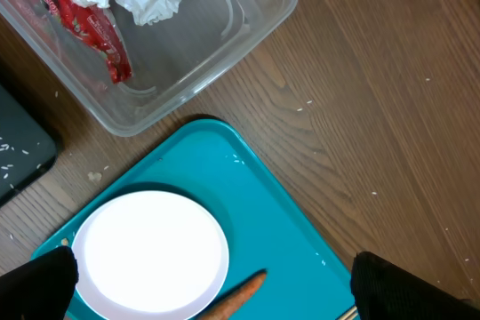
Moving from the red wrapper to the carrot, does the horizontal pixel coordinate increase?
(A) no (B) yes
B

To move the view from the red wrapper over to the carrot, should the frame pan right or left?
(A) right (B) left
A

If you counted objects on each side of the photo's vertical midline, which side's count, left or right, would leave out the plate at (150, 253)?
(A) left (B) right
B

Is the sign of range_to(the red wrapper) minus range_to(the carrot) positive or negative?
(A) negative (B) positive
A

